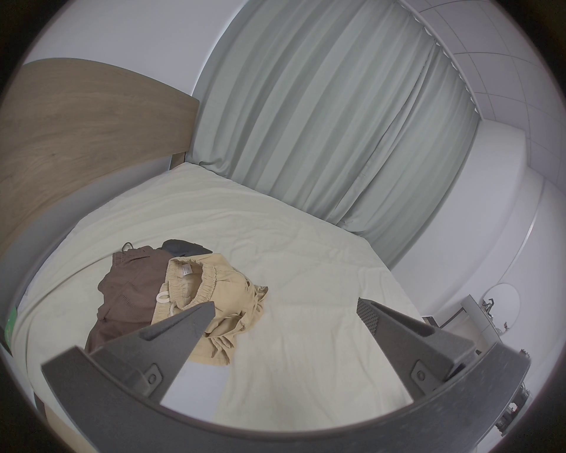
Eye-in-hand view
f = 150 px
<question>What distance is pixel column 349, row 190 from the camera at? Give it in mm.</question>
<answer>1304 millimeters</answer>
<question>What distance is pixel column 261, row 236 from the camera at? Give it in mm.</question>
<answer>726 millimeters</answer>
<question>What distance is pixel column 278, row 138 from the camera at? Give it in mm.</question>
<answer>1040 millimeters</answer>
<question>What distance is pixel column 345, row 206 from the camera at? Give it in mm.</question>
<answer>1381 millimeters</answer>
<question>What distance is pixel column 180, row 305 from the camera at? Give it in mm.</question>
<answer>240 millimeters</answer>
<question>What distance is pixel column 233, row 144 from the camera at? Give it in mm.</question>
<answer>1042 millimeters</answer>
